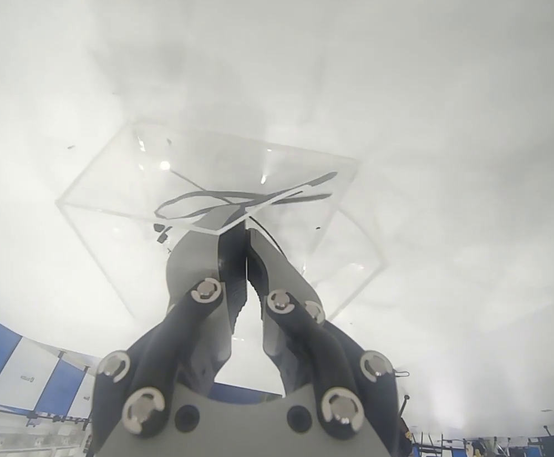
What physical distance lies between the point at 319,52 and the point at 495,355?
27.6cm

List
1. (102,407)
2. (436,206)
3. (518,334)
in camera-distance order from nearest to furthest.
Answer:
(102,407) < (436,206) < (518,334)

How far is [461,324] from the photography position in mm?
190

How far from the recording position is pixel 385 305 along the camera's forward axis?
0.184 m

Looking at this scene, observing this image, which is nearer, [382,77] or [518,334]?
[382,77]

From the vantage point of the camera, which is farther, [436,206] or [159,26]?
[436,206]

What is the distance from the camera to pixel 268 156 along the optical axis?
0.102 meters

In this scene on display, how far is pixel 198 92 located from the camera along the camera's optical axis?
86mm

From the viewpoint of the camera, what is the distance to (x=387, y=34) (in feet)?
0.233

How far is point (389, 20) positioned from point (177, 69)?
61 mm

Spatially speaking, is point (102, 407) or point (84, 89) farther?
point (84, 89)

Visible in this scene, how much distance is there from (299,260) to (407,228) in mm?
57

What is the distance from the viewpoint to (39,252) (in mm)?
180

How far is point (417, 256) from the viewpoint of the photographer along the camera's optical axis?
0.140 m

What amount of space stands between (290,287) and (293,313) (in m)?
0.015

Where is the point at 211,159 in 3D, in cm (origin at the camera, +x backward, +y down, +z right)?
(-10.6, -2.8, -2.6)

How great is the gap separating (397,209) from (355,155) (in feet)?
0.112

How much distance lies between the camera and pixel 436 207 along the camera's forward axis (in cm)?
11.4

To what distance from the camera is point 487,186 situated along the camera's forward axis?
0.104 m

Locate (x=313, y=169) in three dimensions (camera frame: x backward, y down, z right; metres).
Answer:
(-0.106, -0.023, 0.014)

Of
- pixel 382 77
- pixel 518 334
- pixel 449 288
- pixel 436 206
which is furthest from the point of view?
pixel 518 334

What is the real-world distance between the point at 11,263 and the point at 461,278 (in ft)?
1.107

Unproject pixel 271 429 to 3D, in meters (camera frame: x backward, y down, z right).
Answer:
(-0.055, 0.044, -0.001)
